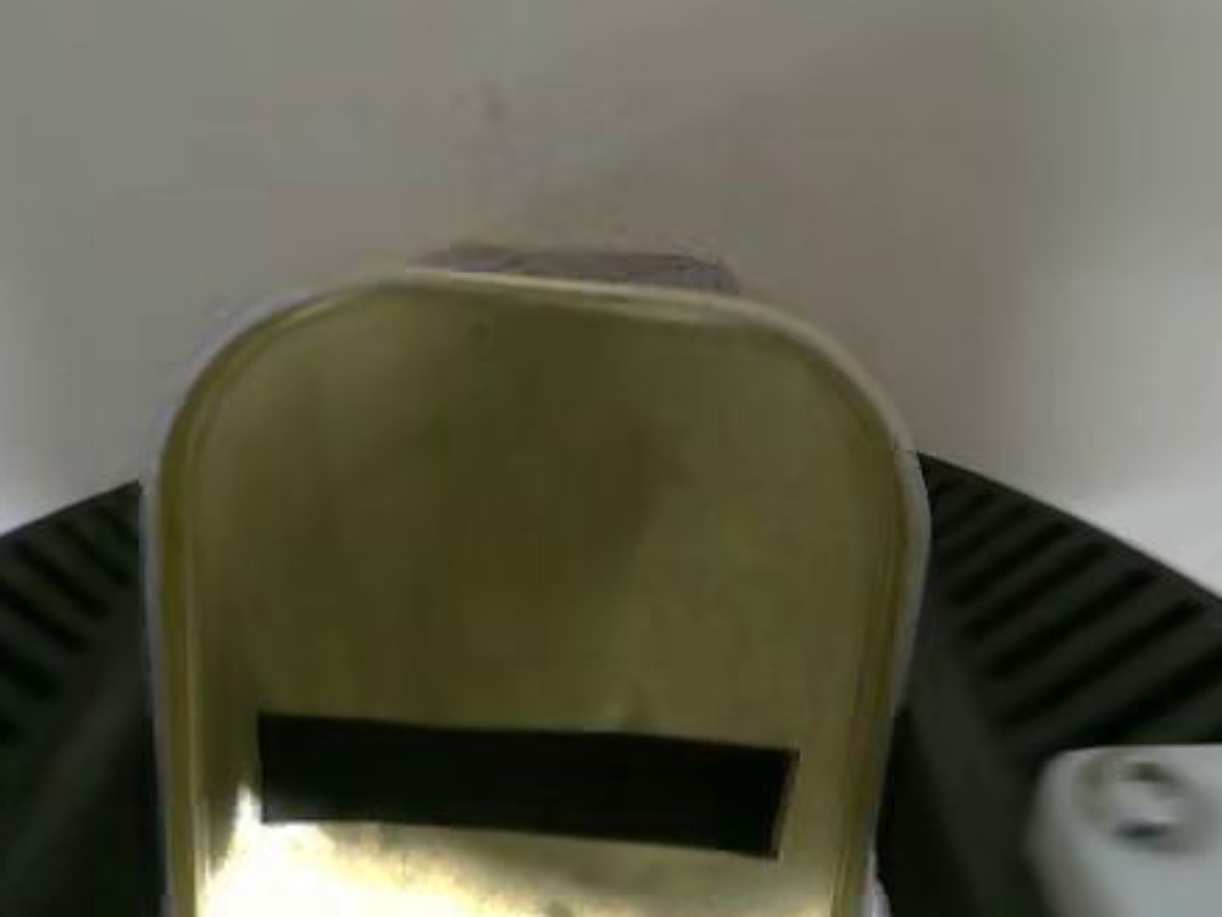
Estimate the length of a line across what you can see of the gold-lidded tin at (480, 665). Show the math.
Actual size ≈ 5.4 cm
Edge pixels: (156, 665), (904, 665)
Size in the image = 904 - 156 = 748 px
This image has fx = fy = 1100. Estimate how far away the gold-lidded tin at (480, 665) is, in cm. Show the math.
Distance = focal length · actual size / size in the image = 1100 · 5.4 / 748 = 7.9 cm
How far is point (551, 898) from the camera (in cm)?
8.8
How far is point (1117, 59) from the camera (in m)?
0.118
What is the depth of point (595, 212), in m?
0.122
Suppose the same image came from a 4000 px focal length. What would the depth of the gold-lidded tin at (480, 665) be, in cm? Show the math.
Distance = focal length · actual size / size in the image = 4000 · 5.4 / 748 = 28.9 cm
